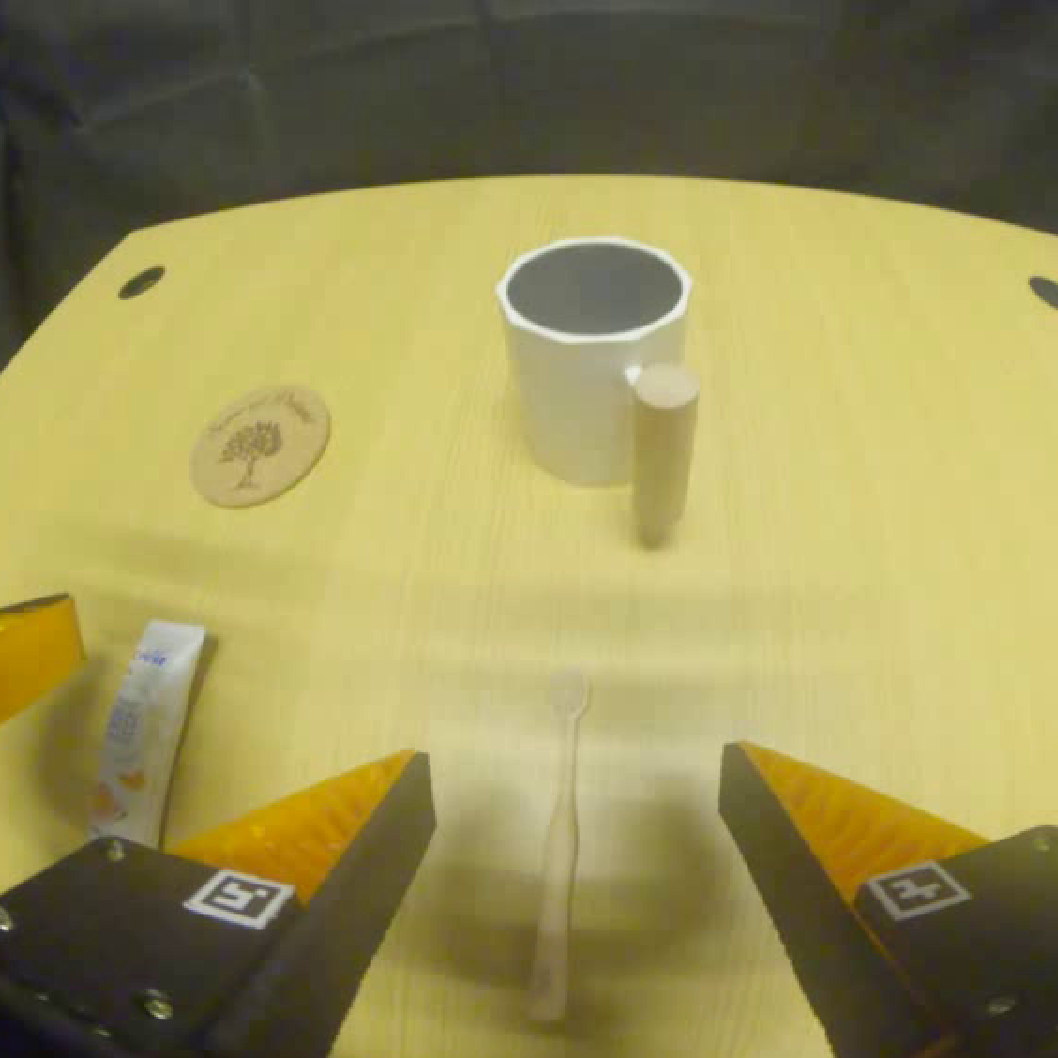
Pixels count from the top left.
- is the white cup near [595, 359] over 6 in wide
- no
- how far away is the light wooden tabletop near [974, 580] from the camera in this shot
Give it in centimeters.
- 24.8 cm from the camera.
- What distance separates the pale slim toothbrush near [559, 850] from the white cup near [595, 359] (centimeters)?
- Roughly 21.3 cm.
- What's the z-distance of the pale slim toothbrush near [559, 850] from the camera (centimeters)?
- About 18.7 cm.
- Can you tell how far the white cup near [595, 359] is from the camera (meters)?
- Somewhere near 0.224 m.
